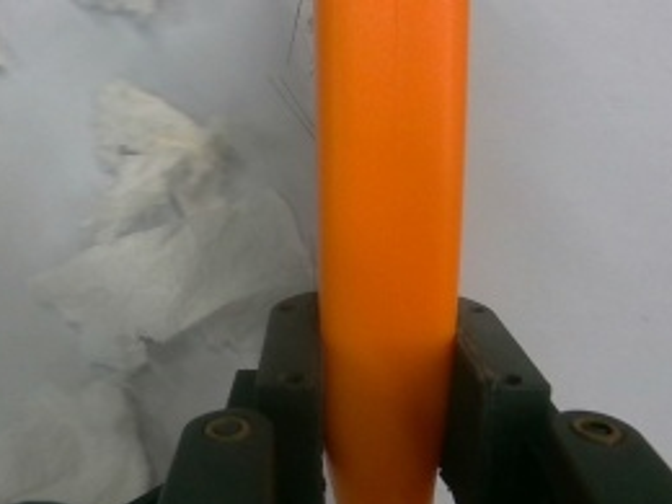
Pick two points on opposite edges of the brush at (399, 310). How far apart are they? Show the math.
Physical size ≈ 2.1 cm
Opposite edges: (319, 310), (456, 310)
Apparent size = 456 - 319 = 137 px
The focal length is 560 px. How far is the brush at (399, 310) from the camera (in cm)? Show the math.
Depth = focal length · physical size / apparent size = 560 · 2.1 / 137 = 8.6 cm
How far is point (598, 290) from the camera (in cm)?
17.5
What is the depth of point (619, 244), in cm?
17.8
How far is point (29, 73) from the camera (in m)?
0.153
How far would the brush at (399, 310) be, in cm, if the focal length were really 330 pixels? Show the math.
Depth = focal length · physical size / apparent size = 330 · 2.1 / 137 = 5.1 cm
